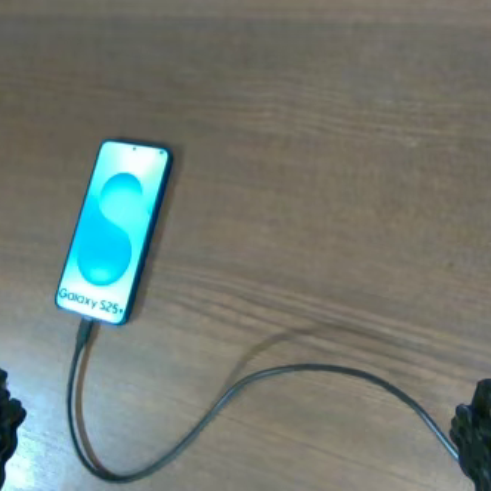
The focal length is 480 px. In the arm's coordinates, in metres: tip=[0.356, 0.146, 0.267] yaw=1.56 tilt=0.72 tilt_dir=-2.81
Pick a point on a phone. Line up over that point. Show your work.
Phone: pixel (96, 289)
Spot straight below the gripper: (349, 357)
Error right in the picture ~ -0.212 m
Error up in the picture ~ 0.053 m
Picture right, in the arm's axes = (cos(yaw), sin(yaw)) = (cos(1.56), sin(1.56)) = (0.011, 1.000)
Picture up, in the arm's axes = (-sin(yaw), cos(yaw)) = (-1.000, 0.011)
Move = error right * picture right + error up * picture up = -0.212 * (0.011, 1.000) + 0.053 * (-1.000, 0.011) = (-0.055, -0.211) m
Goal = tip + move = (0.356, 0.146) + (-0.055, -0.211) = (0.301, -0.065) m
Distance to move = sqrt((-0.055)**2 + (-0.211)**2) = 0.218 m
Lined up before the move (within 0.02 m)? 0.218 >= 0.02, so no
